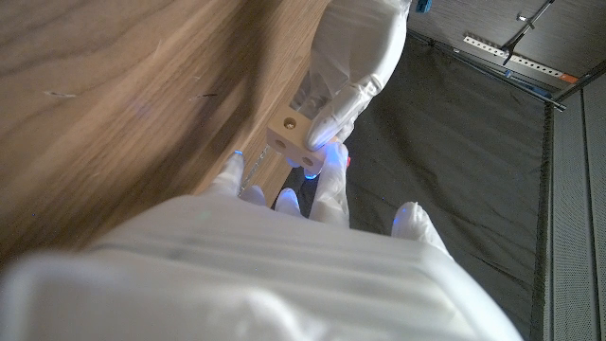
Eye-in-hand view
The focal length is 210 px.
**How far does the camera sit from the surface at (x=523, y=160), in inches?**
Approximately 29.8 in.

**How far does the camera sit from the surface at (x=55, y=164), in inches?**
Approximately 4.9 in.

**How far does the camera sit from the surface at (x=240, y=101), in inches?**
Approximately 10.6 in.

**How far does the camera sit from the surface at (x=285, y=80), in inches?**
Approximately 14.2 in.

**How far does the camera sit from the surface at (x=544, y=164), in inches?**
Approximately 29.8 in.

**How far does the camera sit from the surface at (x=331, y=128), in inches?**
Approximately 6.1 in.

